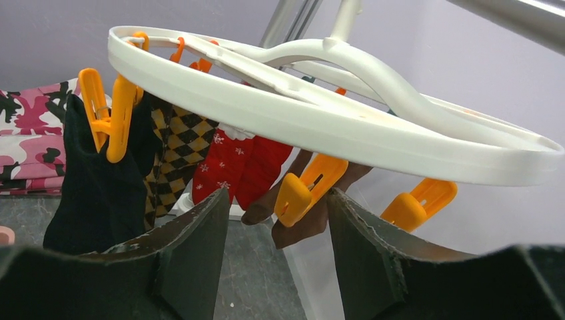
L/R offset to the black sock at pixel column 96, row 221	6.7 inches left.
